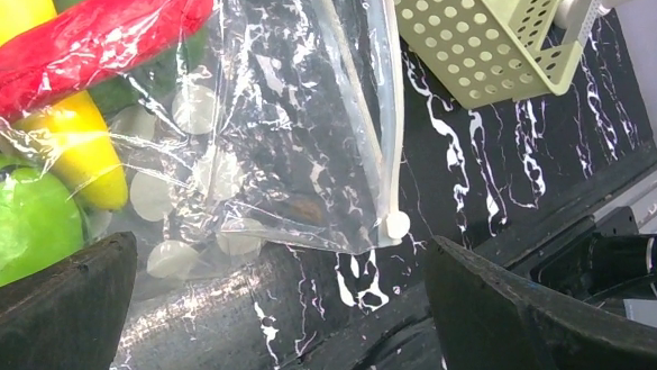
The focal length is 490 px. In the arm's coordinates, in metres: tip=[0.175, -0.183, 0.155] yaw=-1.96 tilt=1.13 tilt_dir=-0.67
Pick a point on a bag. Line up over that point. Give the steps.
Bag: pixel (140, 84)
Going straight down, the gripper lands at: (148, 258)
Offset right in the image ≈ -0.029 m
Offset up in the image ≈ 0.069 m
Image right, in the arm's axes = (cos(yaw), sin(yaw)) = (cos(-1.96), sin(-1.96)) = (-0.379, -0.925)
Image up, in the arm's axes = (-sin(yaw), cos(yaw)) = (0.925, -0.379)
Move = offset right × image right + offset up × image up = -0.029 × (-0.379, -0.925) + 0.069 × (0.925, -0.379) = (0.075, 0.001) m
Goal = tip + move = (0.175, -0.183) + (0.075, 0.001) = (0.250, -0.182) m
Length of the move = √(0.075² + 0.001²) = 0.075 m
Lined up to begin with (within 0.02 m)? 0.075 ≥ 0.02, so no
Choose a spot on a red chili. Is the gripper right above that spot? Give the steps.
Red chili: pixel (124, 25)
Going straight down, the gripper lands at: (148, 258)
Offset right in the image ≈ -0.040 m
Offset up in the image ≈ 0.085 m
Image right, in the arm's axes = (cos(yaw), sin(yaw)) = (cos(-1.96), sin(-1.96)) = (-0.379, -0.925)
Image up, in the arm's axes = (-sin(yaw), cos(yaw)) = (0.925, -0.379)
Move = offset right × image right + offset up × image up = -0.040 × (-0.379, -0.925) + 0.085 × (0.925, -0.379) = (0.094, 0.005) m
Goal = tip + move = (0.175, -0.183) + (0.094, 0.005) = (0.269, -0.178) m
Length of the move = √(0.094² + 0.005²) = 0.094 m
Lined up (within 0.02 m)? 0.094 ≥ 0.02, so no
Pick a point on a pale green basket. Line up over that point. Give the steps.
Pale green basket: pixel (464, 9)
Going straight down, the gripper lands at: (148, 258)
Offset right in the image ≈ 0.193 m
Offset up in the image ≈ 0.175 m
Image right, in the arm's axes = (cos(yaw), sin(yaw)) = (cos(-1.96), sin(-1.96)) = (-0.379, -0.925)
Image up, in the arm's axes = (-sin(yaw), cos(yaw)) = (0.925, -0.379)
Move = offset right × image right + offset up × image up = 0.193 × (-0.379, -0.925) + 0.175 × (0.925, -0.379) = (0.089, -0.245) m
Goal = tip + move = (0.175, -0.183) + (0.089, -0.245) = (0.264, -0.428) m
Length of the move = √(0.089² + (-0.245)²) = 0.261 m
Lined up to begin with (within 0.02 m)? 0.261 ≥ 0.02, so no
